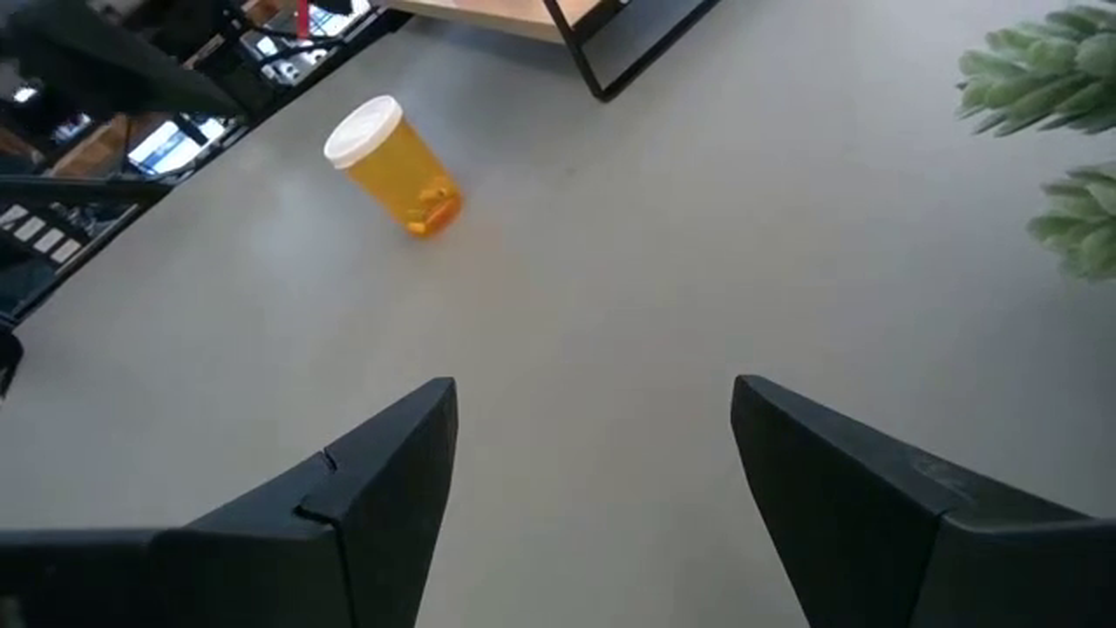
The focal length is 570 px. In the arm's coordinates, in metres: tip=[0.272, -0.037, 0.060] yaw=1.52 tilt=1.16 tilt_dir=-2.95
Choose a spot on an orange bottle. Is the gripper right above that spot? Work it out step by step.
Orange bottle: at (394, 166)
Spot straight below the gripper: (717, 527)
Offset right in the image ≈ -0.115 m
Offset up in the image ≈ 0.184 m
Image right, in the arm's axes = (cos(yaw), sin(yaw)) = (cos(1.52), sin(1.52)) = (0.051, 0.999)
Image up, in the arm's axes = (-sin(yaw), cos(yaw)) = (-0.999, 0.051)
Move = offset right × image right + offset up × image up = -0.115 × (0.051, 0.999) + 0.184 × (-0.999, 0.051) = (-0.190, -0.106) m
New position = tip + move = (0.272, -0.037) + (-0.190, -0.106) = (0.082, -0.143) m
Distance to move = √((-0.190)² + (-0.106)²) = 0.218 m
Lined up (within 0.02 m)? 0.218 ≥ 0.02, so no
